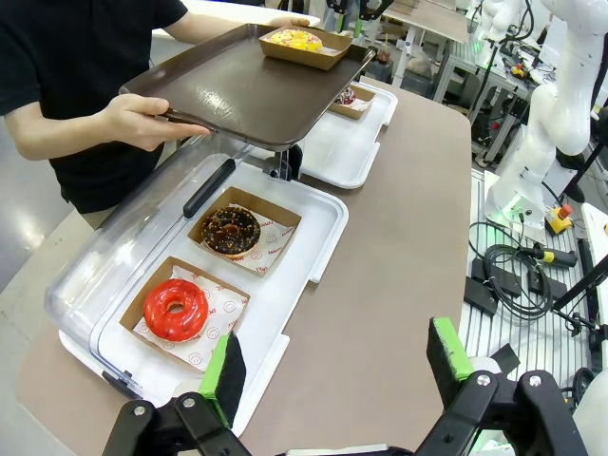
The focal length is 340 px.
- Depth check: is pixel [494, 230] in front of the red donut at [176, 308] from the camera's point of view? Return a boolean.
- False
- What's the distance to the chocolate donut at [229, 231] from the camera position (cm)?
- Approximately 53.3 centimeters.
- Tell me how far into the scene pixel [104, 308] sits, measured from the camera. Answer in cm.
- Approximately 28.0 centimeters.
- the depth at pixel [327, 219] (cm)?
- Approximately 60.4 centimeters.
